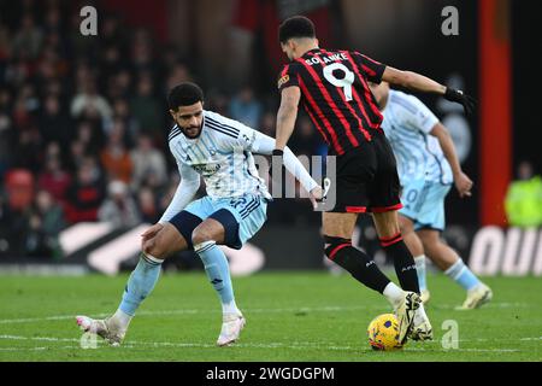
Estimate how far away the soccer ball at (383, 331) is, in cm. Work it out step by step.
Endpoints: (384, 313), (384, 350)
True size: about 24.6 cm
Size in pixels = 350 - 313 = 37 px
Focal length: about 1280 px
Distance = focal length * true size / size in pixels = 1280 * 24.6 / 37 = 851.0 cm
